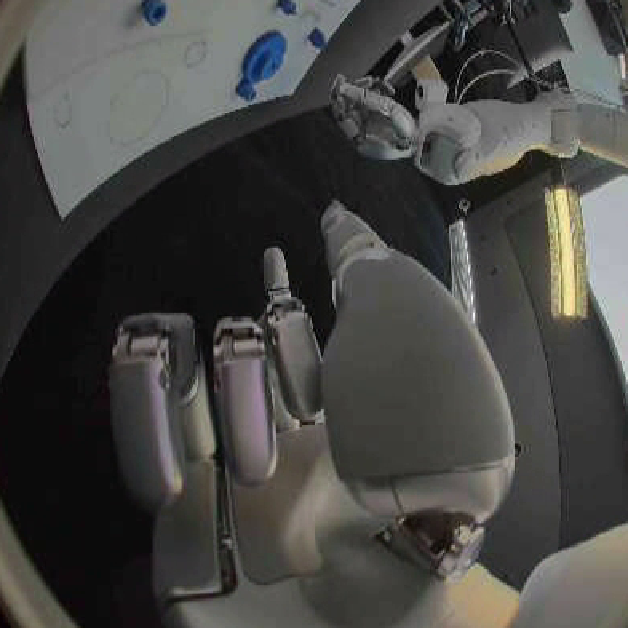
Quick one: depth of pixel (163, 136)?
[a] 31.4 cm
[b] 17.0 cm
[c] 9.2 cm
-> b
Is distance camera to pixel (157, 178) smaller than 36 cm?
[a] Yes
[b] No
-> a
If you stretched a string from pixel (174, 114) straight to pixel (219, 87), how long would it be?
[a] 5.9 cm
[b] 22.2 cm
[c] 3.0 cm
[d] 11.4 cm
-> a
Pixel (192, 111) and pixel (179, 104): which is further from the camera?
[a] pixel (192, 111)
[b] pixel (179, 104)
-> a
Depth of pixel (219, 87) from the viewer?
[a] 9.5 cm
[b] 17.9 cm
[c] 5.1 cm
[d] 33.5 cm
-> b
